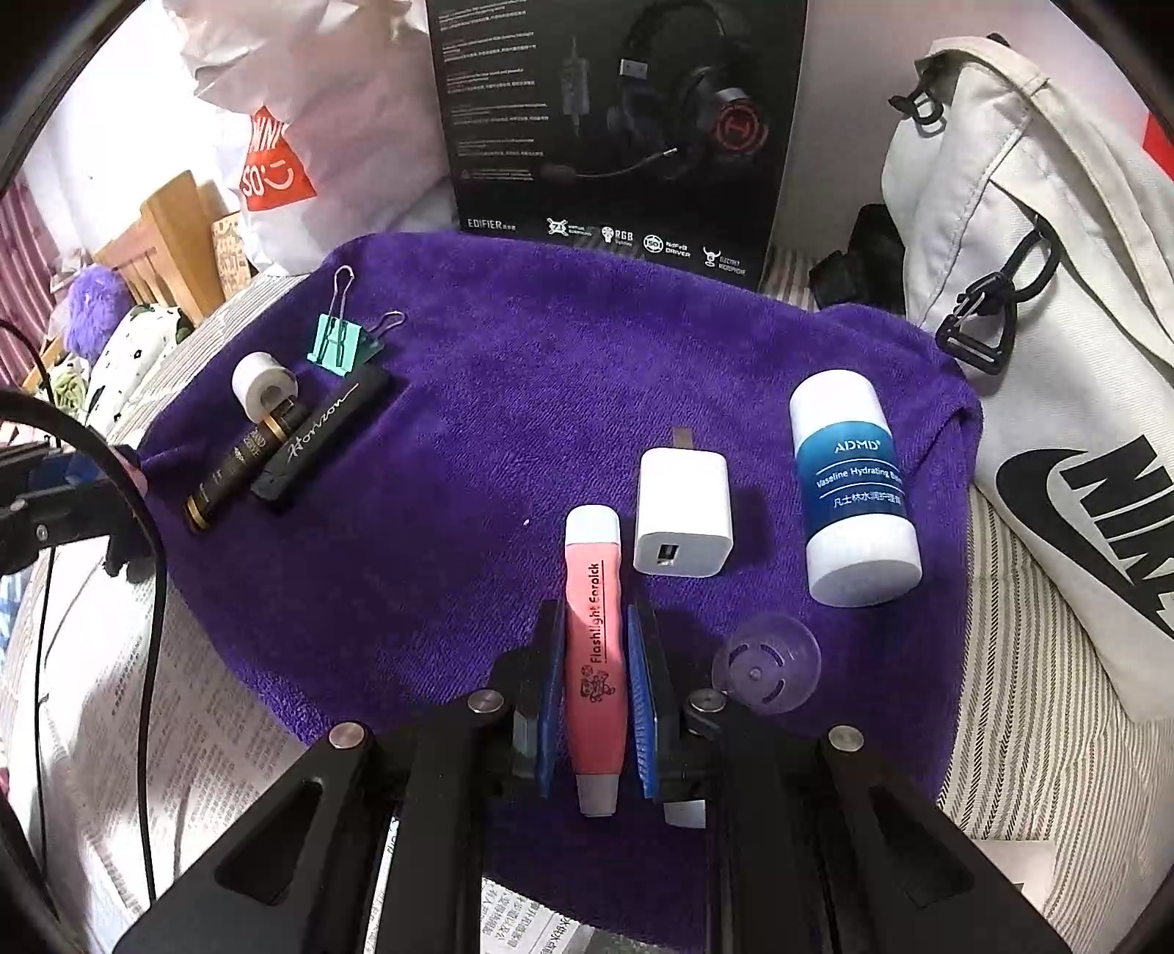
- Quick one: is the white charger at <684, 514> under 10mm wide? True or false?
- False.
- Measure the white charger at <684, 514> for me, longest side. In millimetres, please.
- 44mm.
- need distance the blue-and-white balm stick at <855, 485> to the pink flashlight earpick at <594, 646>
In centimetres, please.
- 8.6cm.
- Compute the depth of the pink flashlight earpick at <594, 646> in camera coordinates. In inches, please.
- 4.5in.
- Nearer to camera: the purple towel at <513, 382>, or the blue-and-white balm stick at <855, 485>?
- The blue-and-white balm stick.
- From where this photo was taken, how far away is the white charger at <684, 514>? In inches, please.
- 4.6in.
